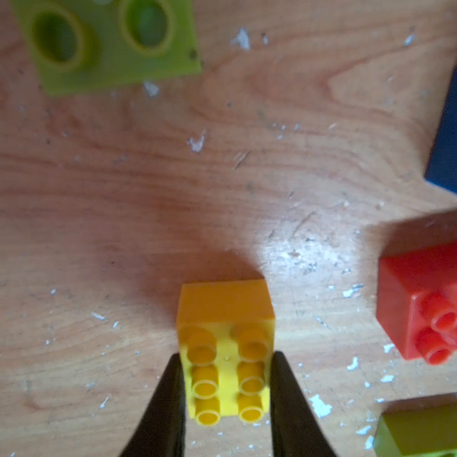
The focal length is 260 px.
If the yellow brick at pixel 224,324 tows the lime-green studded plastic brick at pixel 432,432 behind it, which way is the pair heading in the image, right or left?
left
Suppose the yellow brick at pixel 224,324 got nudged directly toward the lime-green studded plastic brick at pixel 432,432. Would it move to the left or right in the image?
right
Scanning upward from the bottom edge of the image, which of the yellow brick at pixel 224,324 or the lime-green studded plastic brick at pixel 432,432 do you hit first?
the lime-green studded plastic brick
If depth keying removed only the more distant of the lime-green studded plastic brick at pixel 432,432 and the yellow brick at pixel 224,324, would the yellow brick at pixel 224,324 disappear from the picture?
no
